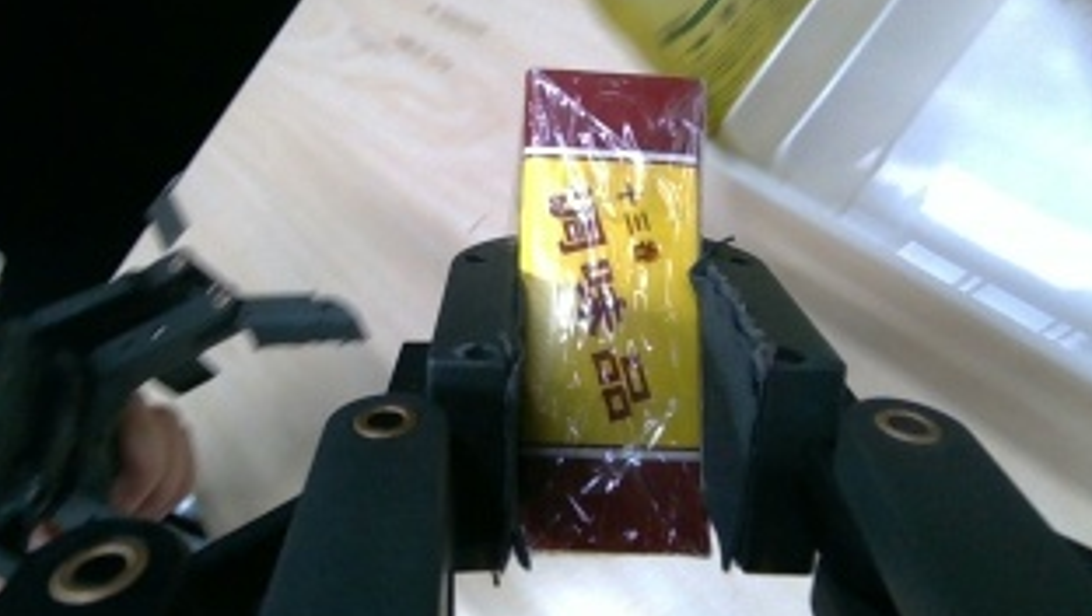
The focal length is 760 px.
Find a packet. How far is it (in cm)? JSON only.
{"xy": [614, 127], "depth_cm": 11.4}
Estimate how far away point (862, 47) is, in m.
0.22
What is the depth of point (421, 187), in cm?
38.4
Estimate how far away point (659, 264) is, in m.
0.10
